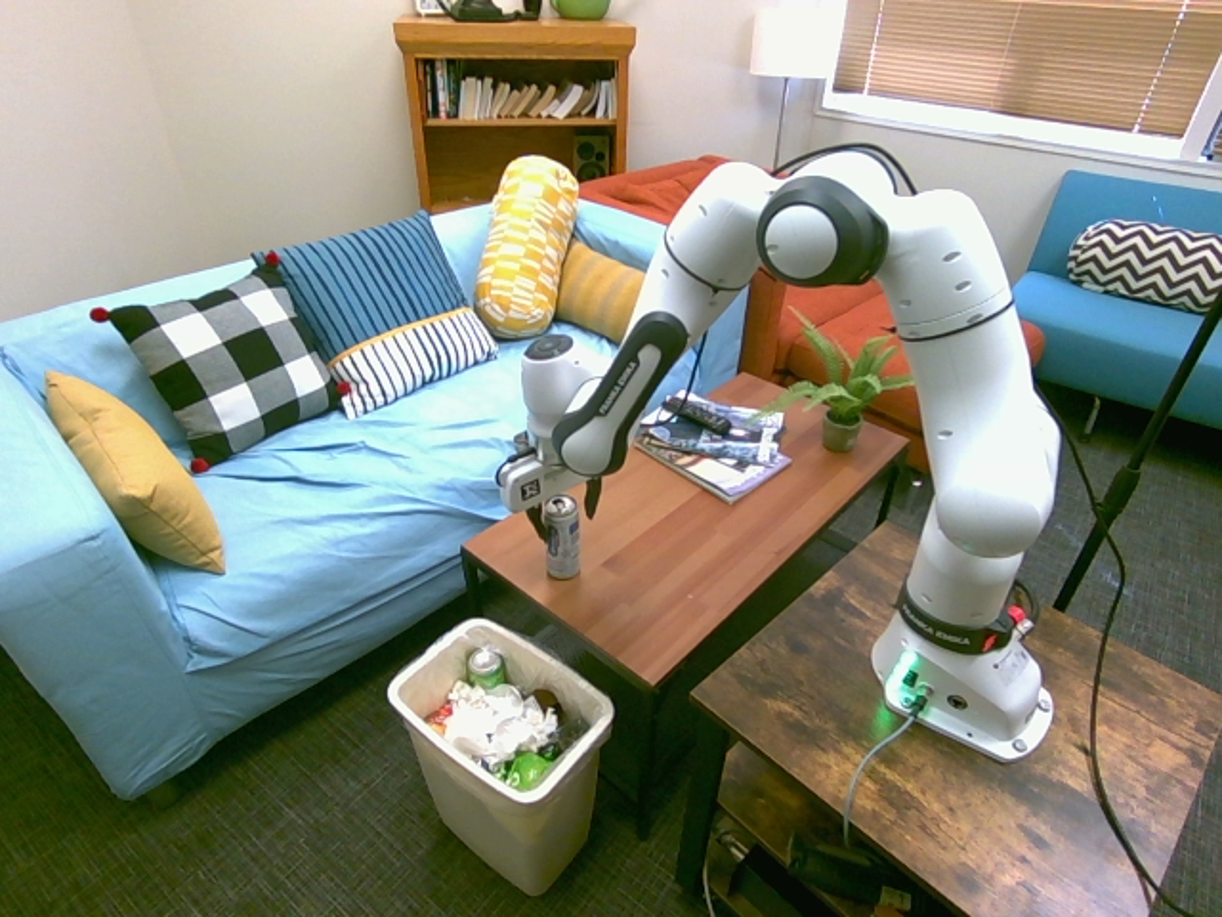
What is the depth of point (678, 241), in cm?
82.9
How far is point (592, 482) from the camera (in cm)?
120.4
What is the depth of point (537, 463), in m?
1.11
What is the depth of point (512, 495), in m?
1.11
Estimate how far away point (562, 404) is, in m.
1.03
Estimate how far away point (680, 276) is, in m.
0.84
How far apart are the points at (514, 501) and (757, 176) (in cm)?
56.5
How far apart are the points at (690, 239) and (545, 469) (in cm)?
43.1
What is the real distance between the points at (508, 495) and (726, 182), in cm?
53.9
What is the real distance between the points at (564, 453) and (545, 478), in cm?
17.3
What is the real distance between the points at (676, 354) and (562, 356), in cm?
19.1
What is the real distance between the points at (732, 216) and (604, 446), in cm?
31.2
